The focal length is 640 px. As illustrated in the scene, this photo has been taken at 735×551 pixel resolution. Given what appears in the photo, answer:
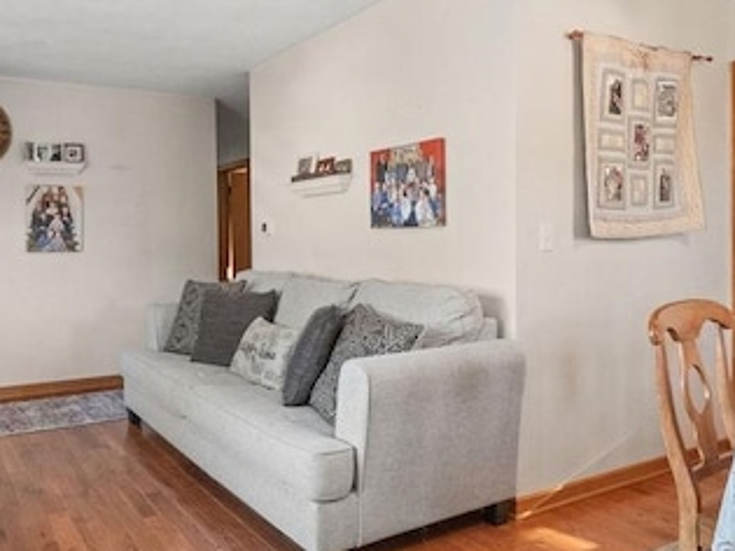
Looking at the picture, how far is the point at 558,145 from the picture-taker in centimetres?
280

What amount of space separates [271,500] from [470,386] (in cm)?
83

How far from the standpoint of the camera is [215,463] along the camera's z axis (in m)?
2.69

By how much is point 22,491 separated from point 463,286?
2.19 metres

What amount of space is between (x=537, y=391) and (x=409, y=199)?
3.32 feet

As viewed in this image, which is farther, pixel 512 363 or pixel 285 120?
pixel 285 120

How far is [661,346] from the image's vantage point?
1.78 m

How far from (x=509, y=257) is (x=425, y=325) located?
0.45 meters

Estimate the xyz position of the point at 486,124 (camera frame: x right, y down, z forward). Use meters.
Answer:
(0.47, -0.63, 2.76)

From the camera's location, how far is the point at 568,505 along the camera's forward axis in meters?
2.95

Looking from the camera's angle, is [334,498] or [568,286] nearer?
[334,498]

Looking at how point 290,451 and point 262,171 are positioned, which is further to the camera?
point 262,171

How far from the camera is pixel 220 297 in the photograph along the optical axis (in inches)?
136

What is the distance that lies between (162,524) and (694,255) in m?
2.80

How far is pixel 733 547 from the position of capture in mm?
1507

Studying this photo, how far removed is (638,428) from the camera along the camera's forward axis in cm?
326

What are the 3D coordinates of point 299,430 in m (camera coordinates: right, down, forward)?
(-0.26, 0.55, 2.29)

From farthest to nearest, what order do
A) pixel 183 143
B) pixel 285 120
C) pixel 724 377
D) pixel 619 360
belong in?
pixel 183 143, pixel 285 120, pixel 619 360, pixel 724 377

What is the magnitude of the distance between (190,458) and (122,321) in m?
2.20

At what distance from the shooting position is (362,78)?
11.1ft

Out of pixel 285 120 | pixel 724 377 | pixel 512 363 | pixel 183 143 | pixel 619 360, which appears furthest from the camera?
pixel 183 143

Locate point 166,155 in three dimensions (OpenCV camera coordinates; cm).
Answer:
(-164, -98, 494)

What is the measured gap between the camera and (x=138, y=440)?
3.51 metres
